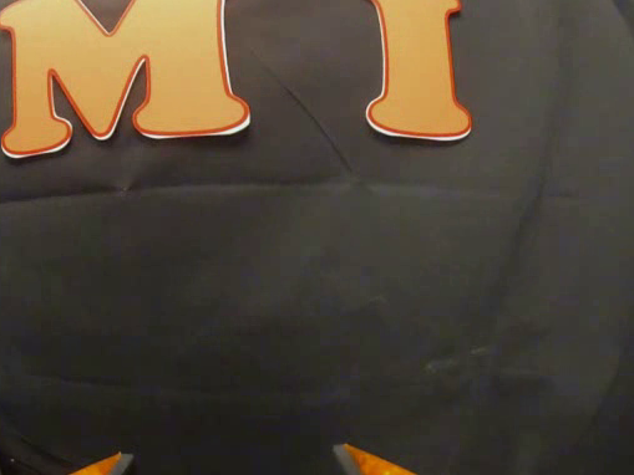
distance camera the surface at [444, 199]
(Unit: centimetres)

approx. 57.3 centimetres

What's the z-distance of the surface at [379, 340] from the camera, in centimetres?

approx. 61.4 centimetres

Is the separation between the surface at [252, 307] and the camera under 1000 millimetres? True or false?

true

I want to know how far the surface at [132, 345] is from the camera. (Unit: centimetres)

approx. 58.1 centimetres

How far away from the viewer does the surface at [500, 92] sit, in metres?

approx. 0.550 metres

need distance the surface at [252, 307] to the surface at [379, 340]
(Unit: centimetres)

approx. 20.7 centimetres

